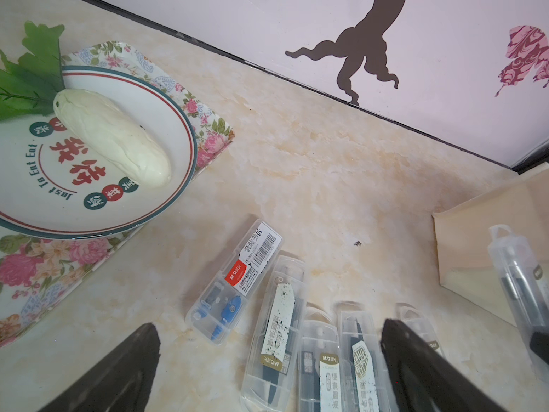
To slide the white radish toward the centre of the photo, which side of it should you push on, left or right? Left
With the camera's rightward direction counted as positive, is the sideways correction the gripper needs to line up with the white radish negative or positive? Negative
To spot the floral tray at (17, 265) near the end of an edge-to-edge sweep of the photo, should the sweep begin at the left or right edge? Right
